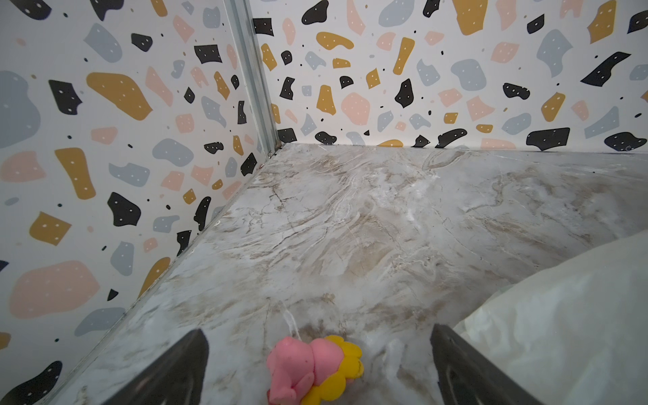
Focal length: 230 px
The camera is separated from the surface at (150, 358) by 197 mm.
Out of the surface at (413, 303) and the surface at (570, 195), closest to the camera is the surface at (413, 303).
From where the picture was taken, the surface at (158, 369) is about 67 mm away.
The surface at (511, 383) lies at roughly 60 mm from the camera.
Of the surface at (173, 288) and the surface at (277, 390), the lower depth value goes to the surface at (277, 390).
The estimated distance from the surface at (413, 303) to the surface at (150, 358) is 236 mm.
